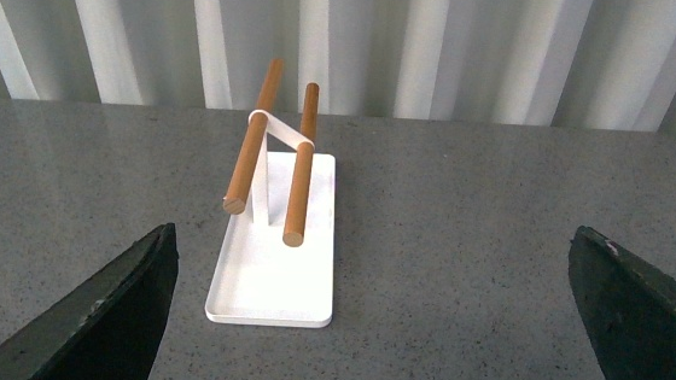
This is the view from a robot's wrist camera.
the white tray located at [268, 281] along-axis offset from the gripper tips (cm) = 24
the white tray L/R of the gripper = left
the white tray vertical misalignment, end effector frame (cm; positive means up) = -26
